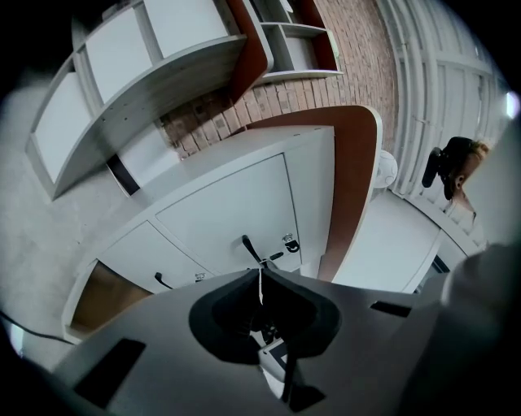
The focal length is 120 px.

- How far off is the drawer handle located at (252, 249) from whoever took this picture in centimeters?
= 18.7
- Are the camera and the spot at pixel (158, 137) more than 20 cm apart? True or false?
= True
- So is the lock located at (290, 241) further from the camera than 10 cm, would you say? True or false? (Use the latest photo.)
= True
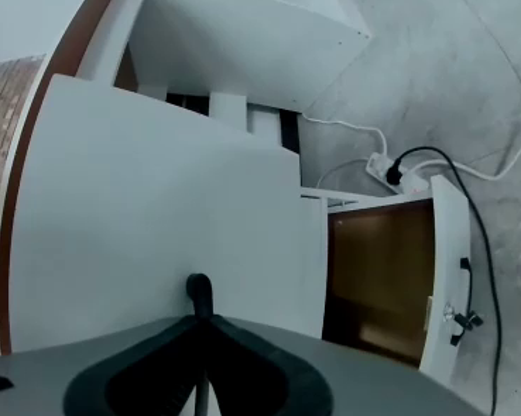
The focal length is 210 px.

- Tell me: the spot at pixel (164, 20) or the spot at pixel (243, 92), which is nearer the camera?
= spot at pixel (164, 20)
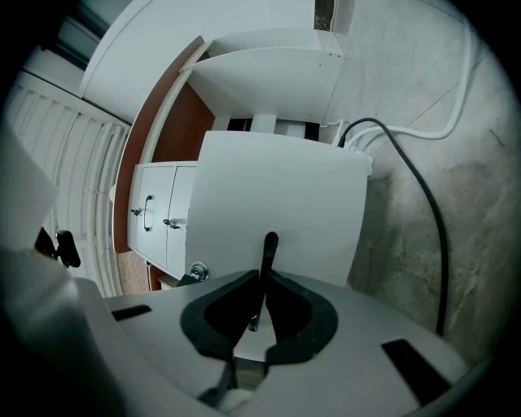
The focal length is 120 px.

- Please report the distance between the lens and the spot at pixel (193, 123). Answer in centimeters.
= 55.3
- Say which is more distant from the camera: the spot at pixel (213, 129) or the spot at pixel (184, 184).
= spot at pixel (213, 129)
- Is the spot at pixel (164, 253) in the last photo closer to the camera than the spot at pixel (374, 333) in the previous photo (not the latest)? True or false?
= True
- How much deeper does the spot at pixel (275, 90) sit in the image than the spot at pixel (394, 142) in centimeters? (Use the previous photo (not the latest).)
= 27.1
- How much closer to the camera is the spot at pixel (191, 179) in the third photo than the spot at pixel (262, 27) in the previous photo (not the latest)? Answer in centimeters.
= 23.1
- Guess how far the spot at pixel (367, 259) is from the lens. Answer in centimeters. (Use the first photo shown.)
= 95.1
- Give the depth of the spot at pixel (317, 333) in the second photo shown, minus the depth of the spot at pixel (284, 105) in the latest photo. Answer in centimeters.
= -23.6
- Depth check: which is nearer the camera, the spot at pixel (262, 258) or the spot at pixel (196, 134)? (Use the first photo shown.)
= spot at pixel (262, 258)
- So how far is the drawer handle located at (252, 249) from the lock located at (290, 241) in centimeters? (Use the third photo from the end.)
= 7.2
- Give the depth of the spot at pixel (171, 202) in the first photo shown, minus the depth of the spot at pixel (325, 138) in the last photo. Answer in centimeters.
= -41.9
